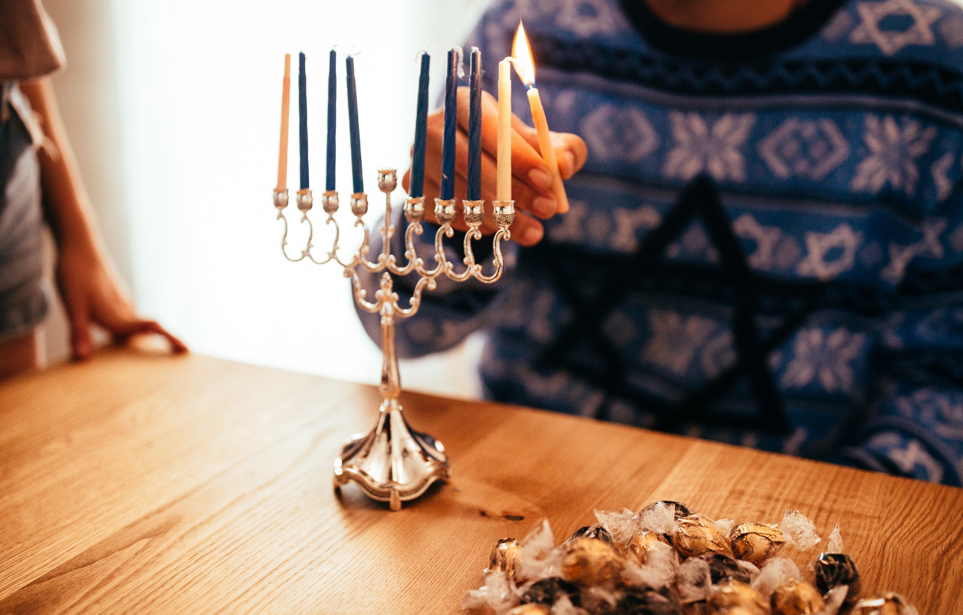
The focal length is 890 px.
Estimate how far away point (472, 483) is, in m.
0.630
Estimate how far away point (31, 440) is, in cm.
69.3
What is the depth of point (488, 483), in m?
0.629
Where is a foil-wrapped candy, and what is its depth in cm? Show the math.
Position in the image: (591, 562)
Edges: (562, 558), (624, 566)
Size in pixels = √((624 - 562)² + (566 - 558)²) = 63 px
Real size ≈ 3.2 cm
Distance from the camera = focal length × real size / size in pixels = 890 × 3.2 / 63 = 45.2 cm
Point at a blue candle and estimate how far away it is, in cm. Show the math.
Position in the image: (474, 128)
Edges: (474, 199), (476, 47)
Size in pixels = √((476 - 474)² + (199 - 47)²) = 152 px
Real size ≈ 8.9 cm
Distance from the camera = focal length × real size / size in pixels = 890 × 8.9 / 152 = 52.1 cm
